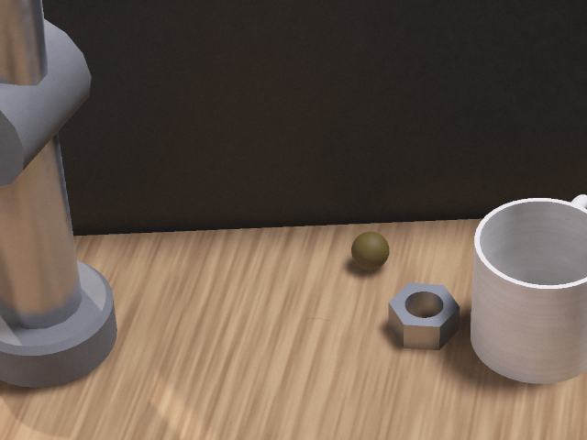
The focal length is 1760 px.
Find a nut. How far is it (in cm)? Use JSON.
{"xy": [424, 304], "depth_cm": 111.6}
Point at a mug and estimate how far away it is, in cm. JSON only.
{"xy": [525, 313], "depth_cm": 103.7}
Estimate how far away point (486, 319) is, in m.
1.063
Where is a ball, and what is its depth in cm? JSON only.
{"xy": [370, 250], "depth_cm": 113.9}
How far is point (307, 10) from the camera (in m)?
1.080
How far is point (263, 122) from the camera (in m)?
1.134
